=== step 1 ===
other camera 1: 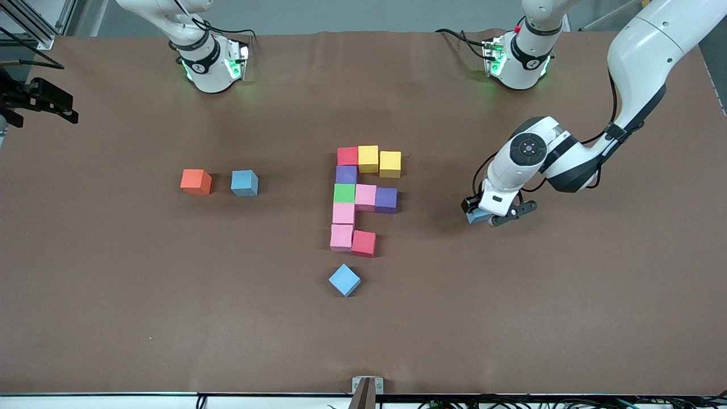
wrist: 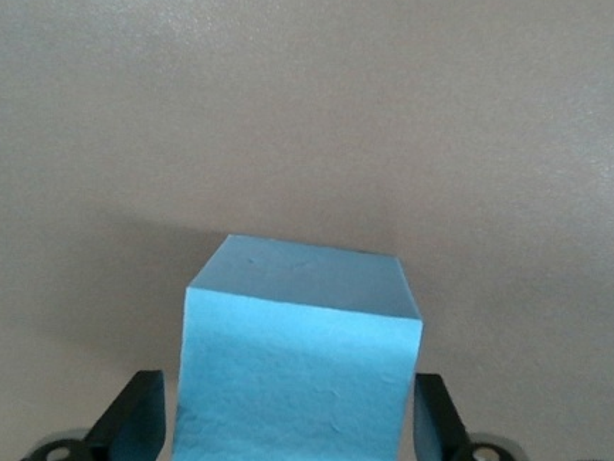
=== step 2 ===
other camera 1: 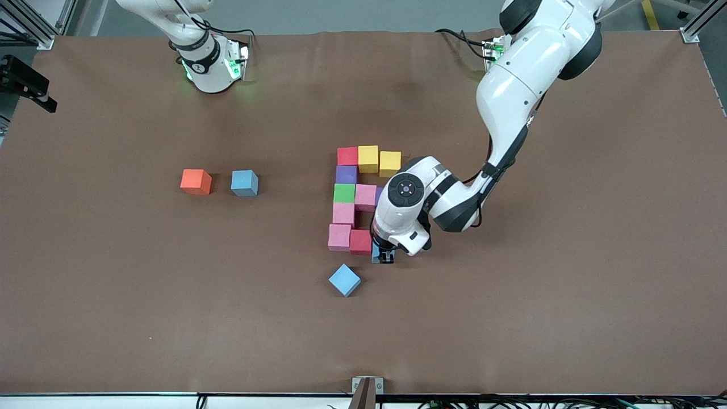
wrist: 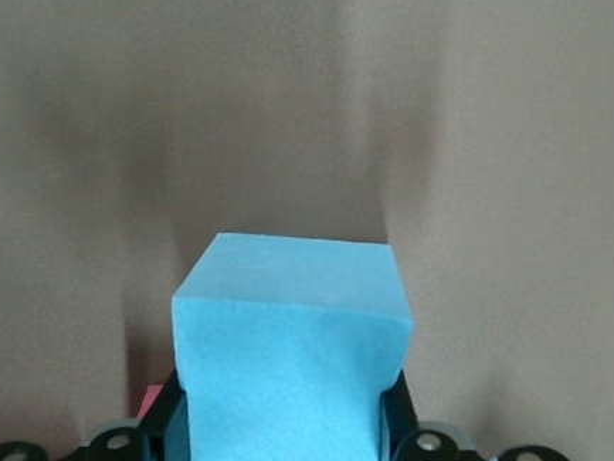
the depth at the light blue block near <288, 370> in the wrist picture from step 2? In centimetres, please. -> about 13.8 centimetres
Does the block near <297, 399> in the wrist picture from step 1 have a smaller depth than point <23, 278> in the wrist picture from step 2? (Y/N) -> Y
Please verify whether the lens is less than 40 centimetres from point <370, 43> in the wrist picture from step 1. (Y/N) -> Y
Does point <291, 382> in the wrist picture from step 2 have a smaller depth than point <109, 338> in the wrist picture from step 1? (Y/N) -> Y
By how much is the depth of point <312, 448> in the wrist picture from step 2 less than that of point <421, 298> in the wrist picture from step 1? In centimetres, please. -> 5.0 centimetres
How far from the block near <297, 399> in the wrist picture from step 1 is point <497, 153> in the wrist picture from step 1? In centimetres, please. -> about 10.5 centimetres
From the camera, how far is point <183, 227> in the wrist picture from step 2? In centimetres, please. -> about 18.8 centimetres
